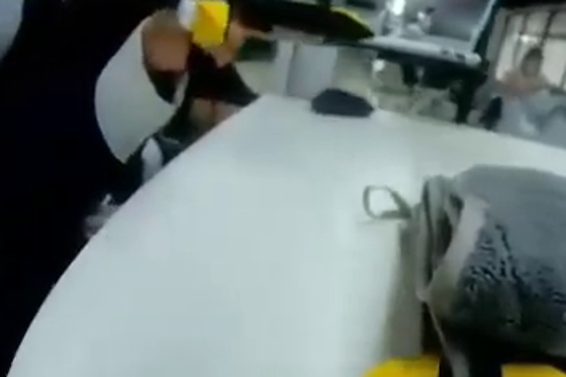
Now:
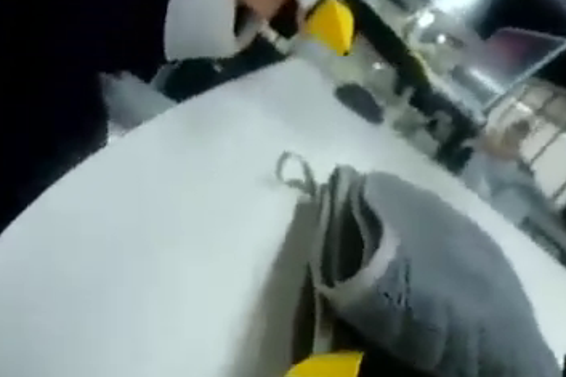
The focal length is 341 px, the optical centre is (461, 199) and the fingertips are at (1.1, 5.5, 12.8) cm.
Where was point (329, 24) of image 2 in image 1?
[204, 24]
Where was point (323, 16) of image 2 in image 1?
[199, 22]
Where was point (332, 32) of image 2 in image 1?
[209, 29]
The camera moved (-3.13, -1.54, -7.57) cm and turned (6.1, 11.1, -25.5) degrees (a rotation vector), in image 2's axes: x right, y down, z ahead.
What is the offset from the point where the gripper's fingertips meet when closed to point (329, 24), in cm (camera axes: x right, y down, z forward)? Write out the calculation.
In image 1: (204, 24)
Lens distortion: too large to triangulate
Depth by eye ≈ 18.8 cm
Right of the camera ≈ -8.6 cm
Down from the camera ≈ -11.3 cm
Offset = (right, down, depth) − fingertips = (-8.6, -11.3, 18.8) − (1.1, 5.5, 12.8) = (-9.7, -16.8, 6.0) cm
Between the fingers? no
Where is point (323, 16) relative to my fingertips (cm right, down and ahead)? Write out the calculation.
In image 1: (199, 22)
Lens distortion: too large to triangulate
Depth by eye ≈ 18.9 cm
Right of the camera ≈ -9.2 cm
Down from the camera ≈ -12.1 cm
Offset = (right, down, depth) − fingertips = (-9.2, -12.1, 18.9) − (1.1, 5.5, 12.8) = (-10.3, -17.6, 6.1) cm
Between the fingers? no
